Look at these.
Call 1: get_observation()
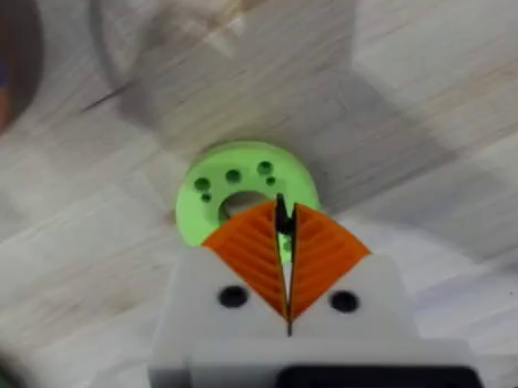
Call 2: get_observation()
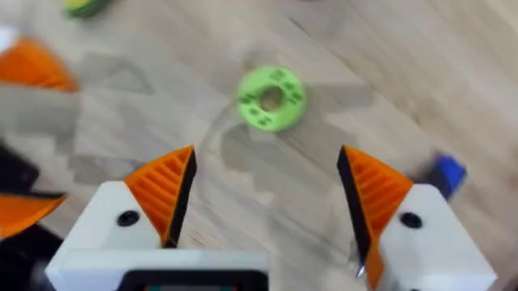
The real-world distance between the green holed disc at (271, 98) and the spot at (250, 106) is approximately 4 centimeters.
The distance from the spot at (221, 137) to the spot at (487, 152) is 39 centimeters.
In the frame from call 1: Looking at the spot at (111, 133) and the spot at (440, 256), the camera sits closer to the spot at (111, 133).
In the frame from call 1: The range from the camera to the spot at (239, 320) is 11 centimeters.
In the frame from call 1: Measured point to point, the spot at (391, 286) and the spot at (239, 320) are 5 centimeters apart.
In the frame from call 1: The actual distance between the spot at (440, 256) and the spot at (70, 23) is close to 28 centimeters.
